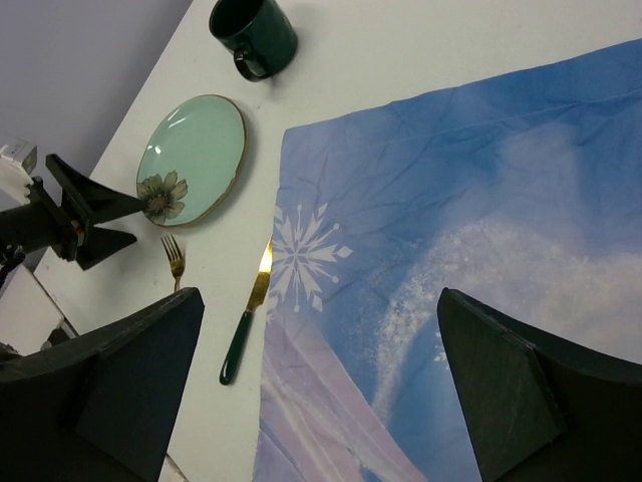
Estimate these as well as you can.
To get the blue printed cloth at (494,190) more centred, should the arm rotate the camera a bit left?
no
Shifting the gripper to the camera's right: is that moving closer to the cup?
no
